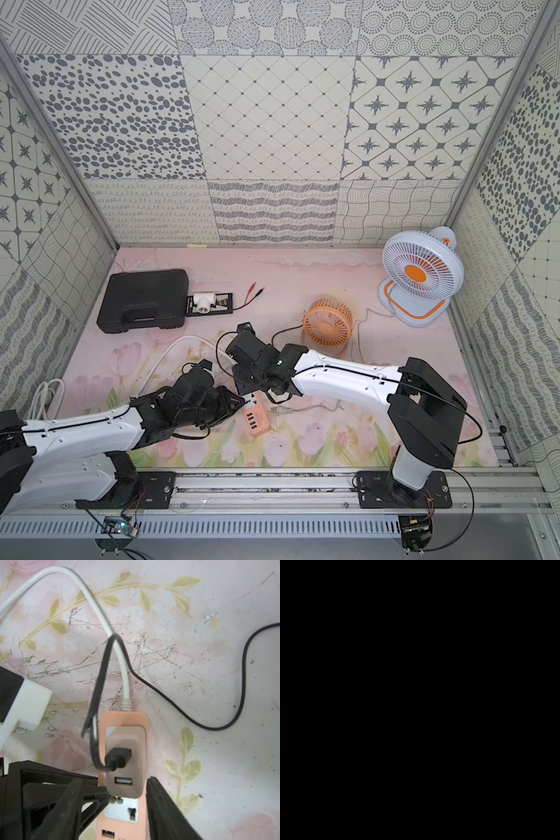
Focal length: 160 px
Let me know whether the spot at x=261, y=718 is farther from the camera than 8cm.
[A] No
[B] Yes
Answer: B
Let me know whether the spot at x=269, y=601 is farther from the camera than 40cm.
[A] No
[B] Yes
Answer: A
Let me know whether the spot at x=53, y=592 is farther from the camera than 38cm.
[A] No
[B] Yes
Answer: A
Let me know whether the spot at x=128, y=644 is farther from the camera than 12cm.
[A] No
[B] Yes
Answer: B
Let me know whether the spot at x=184, y=655 is farther from the camera than 41cm.
[A] No
[B] Yes
Answer: A
Let me know whether the spot at x=56, y=674 is farther from the camera than 42cm.
[A] Yes
[B] No
Answer: B
